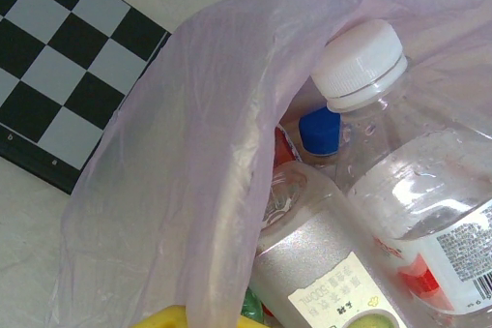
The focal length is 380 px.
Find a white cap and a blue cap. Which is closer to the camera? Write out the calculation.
White cap: at (361, 63), depth ~ 14.1 cm
Blue cap: at (320, 126), depth ~ 18.5 cm
Comparison: 14.1 < 18.5
Answer: white cap
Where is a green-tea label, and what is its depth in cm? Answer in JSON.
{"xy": [345, 308], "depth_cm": 15.6}
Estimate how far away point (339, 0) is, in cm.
11.7
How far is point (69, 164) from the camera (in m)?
0.321
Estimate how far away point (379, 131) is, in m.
0.156
